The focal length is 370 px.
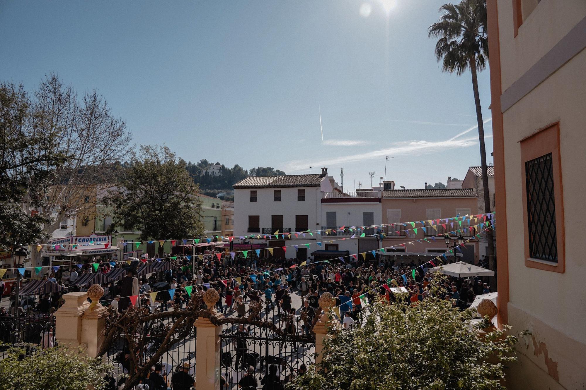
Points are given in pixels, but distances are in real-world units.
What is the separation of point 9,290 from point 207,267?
31.4 feet

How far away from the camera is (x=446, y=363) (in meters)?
3.02

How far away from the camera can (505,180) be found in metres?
4.84

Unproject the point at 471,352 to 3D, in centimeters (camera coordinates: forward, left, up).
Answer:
(346, -169, -149)

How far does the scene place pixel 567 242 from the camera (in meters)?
3.47

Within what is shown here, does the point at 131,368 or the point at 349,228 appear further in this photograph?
the point at 349,228

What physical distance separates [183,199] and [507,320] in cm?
2382

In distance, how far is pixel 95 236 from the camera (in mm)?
19531

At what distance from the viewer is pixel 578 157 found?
3277mm

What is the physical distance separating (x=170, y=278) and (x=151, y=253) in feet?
56.5

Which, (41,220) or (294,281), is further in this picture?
(294,281)

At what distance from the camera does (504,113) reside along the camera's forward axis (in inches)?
191

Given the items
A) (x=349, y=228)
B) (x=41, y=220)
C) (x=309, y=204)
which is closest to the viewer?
(x=349, y=228)

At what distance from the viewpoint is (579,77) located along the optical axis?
10.5ft

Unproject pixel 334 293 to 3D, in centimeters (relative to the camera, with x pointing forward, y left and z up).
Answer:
(1490, -167, -400)

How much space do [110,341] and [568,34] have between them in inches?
285

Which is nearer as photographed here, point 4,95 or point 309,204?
point 4,95

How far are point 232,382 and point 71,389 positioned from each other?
2928mm

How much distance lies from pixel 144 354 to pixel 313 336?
360 centimetres

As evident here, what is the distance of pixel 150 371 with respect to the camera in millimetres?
6203

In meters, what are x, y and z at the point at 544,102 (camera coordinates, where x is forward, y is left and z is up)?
(3.80, -2.61, 0.96)

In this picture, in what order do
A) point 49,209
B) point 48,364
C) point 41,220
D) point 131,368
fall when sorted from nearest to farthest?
point 48,364, point 131,368, point 41,220, point 49,209

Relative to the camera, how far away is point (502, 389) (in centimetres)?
303
